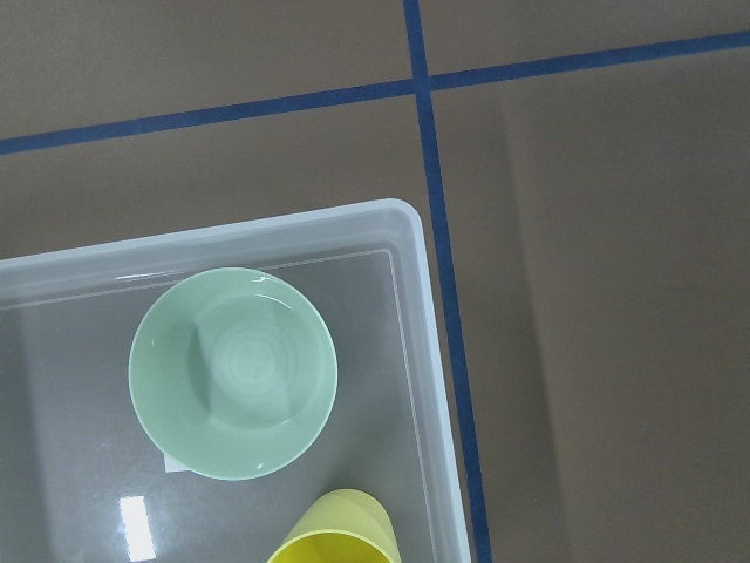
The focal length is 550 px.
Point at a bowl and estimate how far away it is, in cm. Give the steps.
Position in the image: (232, 374)
Edges: (233, 268), (233, 479)
Span in pixels = 479 - 268 = 211 px
True span ≈ 12.5 cm
Depth = focal length × true span / span in pixels = 550 × 12.5 / 211 = 32.6 cm
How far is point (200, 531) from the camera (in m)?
0.35
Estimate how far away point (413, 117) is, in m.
0.35
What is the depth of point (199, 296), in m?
0.34
